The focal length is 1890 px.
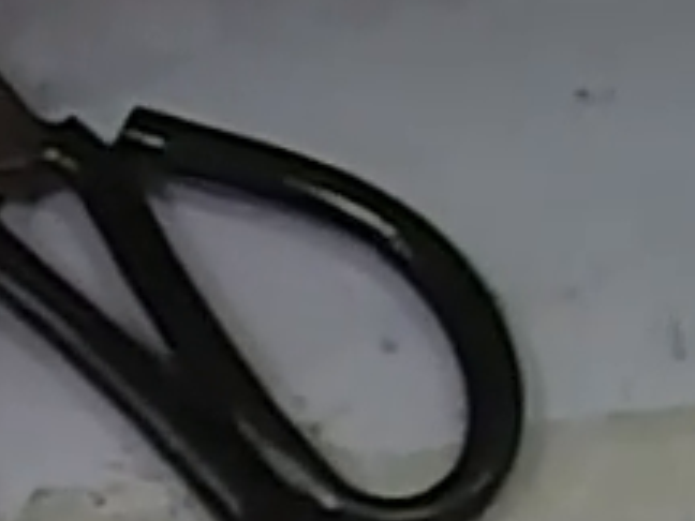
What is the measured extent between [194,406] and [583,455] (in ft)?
0.209

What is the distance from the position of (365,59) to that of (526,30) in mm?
31

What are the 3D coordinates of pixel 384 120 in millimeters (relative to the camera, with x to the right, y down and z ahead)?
(7, -25, 347)

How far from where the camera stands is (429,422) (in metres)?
0.311

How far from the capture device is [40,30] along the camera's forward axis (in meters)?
0.354

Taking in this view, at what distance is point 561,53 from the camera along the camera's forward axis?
35.9 cm

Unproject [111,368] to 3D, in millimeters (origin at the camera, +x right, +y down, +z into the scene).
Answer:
(-39, 18, 309)

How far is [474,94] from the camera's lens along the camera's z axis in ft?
1.156

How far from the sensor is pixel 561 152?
34.5cm

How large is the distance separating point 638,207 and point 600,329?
28 millimetres

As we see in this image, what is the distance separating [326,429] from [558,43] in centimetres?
9.5

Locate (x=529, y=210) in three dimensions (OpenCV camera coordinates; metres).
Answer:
(0.032, -0.009, 0.336)

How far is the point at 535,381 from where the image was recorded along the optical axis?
0.316 m

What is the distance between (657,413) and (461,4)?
95 mm

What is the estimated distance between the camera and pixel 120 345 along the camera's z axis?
1.016 feet

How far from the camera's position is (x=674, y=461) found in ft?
1.010

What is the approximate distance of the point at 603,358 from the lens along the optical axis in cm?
31.9
